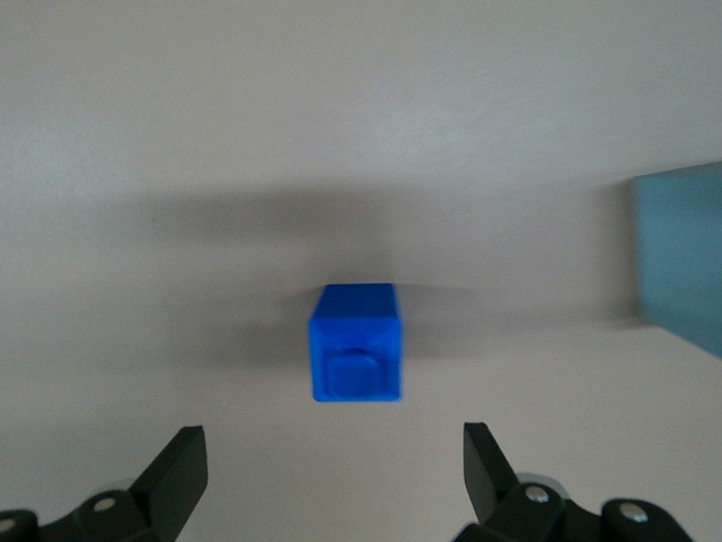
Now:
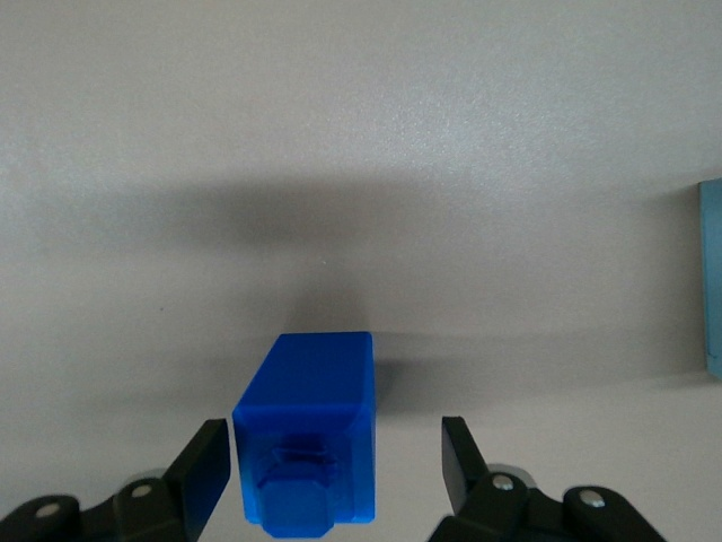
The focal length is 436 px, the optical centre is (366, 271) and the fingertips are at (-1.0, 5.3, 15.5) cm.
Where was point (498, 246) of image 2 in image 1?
[487, 222]
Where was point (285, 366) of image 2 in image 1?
[336, 301]
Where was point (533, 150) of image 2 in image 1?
[514, 152]
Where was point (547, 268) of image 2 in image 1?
[523, 238]
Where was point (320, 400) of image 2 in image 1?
[367, 316]
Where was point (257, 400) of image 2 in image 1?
[325, 315]
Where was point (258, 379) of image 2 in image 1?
[322, 305]
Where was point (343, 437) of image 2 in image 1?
[384, 338]
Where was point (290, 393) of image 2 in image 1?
[345, 313]
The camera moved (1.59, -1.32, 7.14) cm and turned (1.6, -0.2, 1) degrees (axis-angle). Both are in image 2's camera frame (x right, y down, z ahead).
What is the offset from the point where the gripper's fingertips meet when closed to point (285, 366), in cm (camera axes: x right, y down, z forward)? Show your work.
Same point in image 1: (336, 301)
Lens distortion: small
With the camera's turn undone = (336, 301) rotated by (-1.6, 0.2, -1) degrees = (338, 314)
Shift in x = 338 - 285 = 53 px
Pixels from centre = 338 - 366 = -28 px
Depth = (focal length * move right - pixels from centre * move ahead) / shift = (436 * 1.59 - (-28) * 7.14) / 53 = (693.24 - (-199.92)) / 53 = 893.16 / 53 = 16.9 cm
Right of the camera = (x - centre x) * depth / focal length = (285 - 366) * 16.9 / 436 = -3.1 cm
Down from the camera = (y - centre y) * depth / focal length = (366 - 271) * 16.9 / 436 = 3.7 cm
Offset = (right, down, depth) - fingertips = (-3.1, 3.7, 16.9) - (-1.0, 5.3, 15.5) = (-2.1, -1.6, 1.4) cm
Would the fingertips close on that exact spot? no
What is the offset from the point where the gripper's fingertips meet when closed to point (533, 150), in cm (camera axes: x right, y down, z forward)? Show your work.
Same point in image 1: (514, 152)
Lens distortion: small
With the camera's turn undone = (514, 152) rotated by (-1.6, 0.2, -1) degrees = (513, 162)
Shift in x = 513 - 533 = -20 px
Pixels from centre = 513 - 366 = 147 px
Depth = (focal length * move right - pixels from centre * move ahead) / shift = (436 * 1.59 - 147 * 7.14) / (-20) = (693.24 - 1049.58) / (-20) = -356.34 / (-20) = 17.8 cm
Right of the camera = (x - centre x) * depth / focal length = (533 - 366) * 17.8 / 436 = 6.8 cm
Down from the camera = (y - centre y) * depth / focal length = (150 - 271) * 17.8 / 436 = -4.9 cm
Offset = (right, down, depth) - fingertips = (6.8, -4.9, 17.8) - (-1.0, 5.3, 15.5) = (7.8, -10.2, 2.3) cm
Would the fingertips close on that exact spot? no
